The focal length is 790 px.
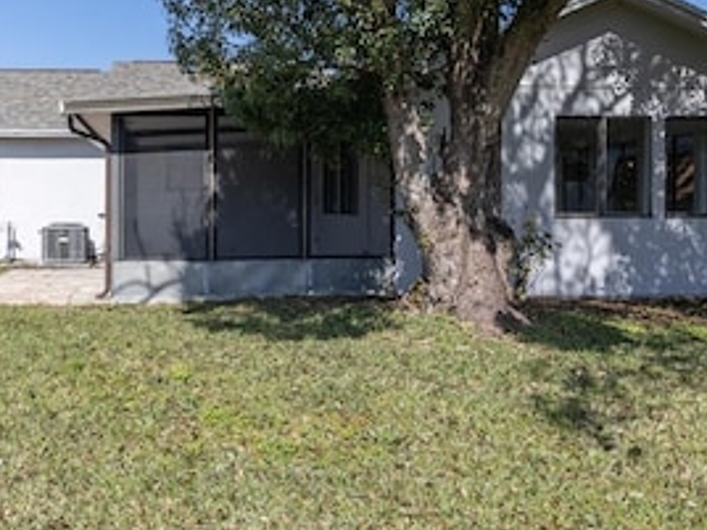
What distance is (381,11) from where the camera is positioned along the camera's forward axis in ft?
23.5

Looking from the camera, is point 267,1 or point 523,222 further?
point 523,222

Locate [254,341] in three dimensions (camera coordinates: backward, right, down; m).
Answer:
(-7.21, -0.93, 0.68)

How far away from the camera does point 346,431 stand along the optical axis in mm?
4780

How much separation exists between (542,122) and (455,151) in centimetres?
339

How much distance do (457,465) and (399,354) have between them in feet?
7.89

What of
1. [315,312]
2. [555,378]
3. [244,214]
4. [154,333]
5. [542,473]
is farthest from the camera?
[244,214]

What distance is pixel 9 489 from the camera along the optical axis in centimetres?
366

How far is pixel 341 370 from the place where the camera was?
615cm

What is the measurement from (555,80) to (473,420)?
23.4 feet

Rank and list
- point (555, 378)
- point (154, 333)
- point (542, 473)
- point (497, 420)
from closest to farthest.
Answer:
point (542, 473), point (497, 420), point (555, 378), point (154, 333)

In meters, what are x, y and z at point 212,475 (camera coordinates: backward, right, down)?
(-3.99, -0.72, 1.04)

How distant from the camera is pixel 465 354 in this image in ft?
22.4

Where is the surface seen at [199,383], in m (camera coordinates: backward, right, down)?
(-5.66, -1.13, 0.84)

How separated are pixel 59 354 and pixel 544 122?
7.33 meters

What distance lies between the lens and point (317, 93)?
8800mm

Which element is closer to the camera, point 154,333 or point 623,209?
point 154,333

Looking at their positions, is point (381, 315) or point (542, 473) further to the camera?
point (381, 315)

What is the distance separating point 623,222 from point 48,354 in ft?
26.3

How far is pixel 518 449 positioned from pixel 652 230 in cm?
764

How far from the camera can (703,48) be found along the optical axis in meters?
11.3

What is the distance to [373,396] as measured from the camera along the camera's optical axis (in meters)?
5.48

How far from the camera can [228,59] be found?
852 cm
